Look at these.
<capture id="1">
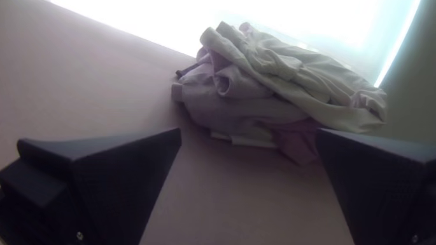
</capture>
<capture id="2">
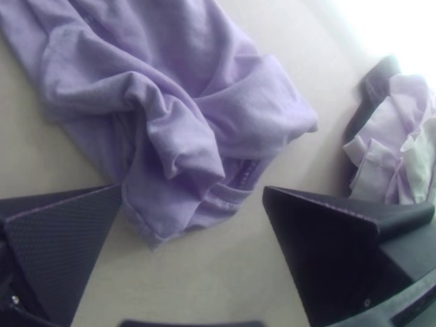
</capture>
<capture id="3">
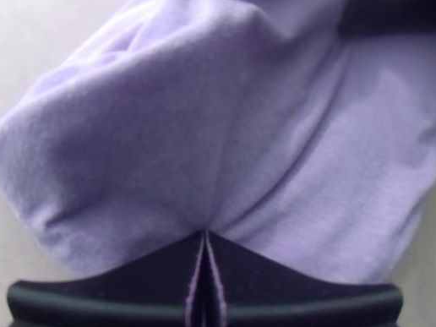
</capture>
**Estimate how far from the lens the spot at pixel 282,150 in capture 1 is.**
33.3 cm

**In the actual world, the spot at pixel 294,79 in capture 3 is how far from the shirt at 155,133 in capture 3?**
6.7 cm

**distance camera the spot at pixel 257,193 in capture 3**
11.6 cm

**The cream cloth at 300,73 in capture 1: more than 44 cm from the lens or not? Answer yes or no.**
No

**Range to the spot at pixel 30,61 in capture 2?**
14.8 cm

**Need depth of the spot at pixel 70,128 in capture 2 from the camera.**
16.8 cm

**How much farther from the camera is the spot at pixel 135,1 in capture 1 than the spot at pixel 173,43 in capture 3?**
50.2 cm

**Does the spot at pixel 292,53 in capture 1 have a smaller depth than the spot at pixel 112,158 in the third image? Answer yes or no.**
No

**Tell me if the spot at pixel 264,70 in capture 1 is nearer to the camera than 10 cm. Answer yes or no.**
No

